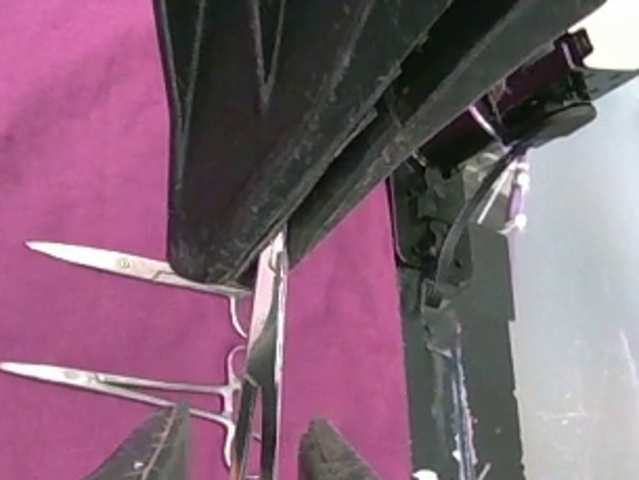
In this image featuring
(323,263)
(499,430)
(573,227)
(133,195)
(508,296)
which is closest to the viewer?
(133,195)

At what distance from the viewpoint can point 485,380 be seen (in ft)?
1.72

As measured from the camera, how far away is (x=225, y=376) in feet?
1.31

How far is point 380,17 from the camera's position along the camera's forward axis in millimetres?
111

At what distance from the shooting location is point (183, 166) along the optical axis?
0.14 metres

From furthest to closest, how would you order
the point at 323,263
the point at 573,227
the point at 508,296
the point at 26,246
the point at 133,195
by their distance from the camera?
the point at 573,227 > the point at 508,296 > the point at 323,263 > the point at 133,195 > the point at 26,246

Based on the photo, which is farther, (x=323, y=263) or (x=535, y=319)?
(x=535, y=319)

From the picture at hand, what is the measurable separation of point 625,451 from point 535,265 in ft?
0.50

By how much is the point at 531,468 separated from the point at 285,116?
1.503 ft

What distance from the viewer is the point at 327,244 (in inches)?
18.63

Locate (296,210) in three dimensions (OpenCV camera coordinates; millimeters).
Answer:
(-4, -5, 152)

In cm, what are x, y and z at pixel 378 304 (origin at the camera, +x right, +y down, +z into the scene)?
(3.4, 3.8, 48.2)

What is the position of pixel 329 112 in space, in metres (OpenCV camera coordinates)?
(0.001, -0.018, 0.122)

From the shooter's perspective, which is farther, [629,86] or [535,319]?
[629,86]

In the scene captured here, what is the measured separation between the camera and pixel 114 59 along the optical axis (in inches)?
16.69

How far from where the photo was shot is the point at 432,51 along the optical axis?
0.13 metres

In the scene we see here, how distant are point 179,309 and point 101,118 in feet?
0.33

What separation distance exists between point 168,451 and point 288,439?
29.7 cm

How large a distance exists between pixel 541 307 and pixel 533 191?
0.10m

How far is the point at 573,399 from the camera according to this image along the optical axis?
0.58m

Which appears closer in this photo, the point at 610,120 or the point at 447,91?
the point at 447,91

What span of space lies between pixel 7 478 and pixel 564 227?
47.3cm

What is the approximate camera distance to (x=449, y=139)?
528 mm
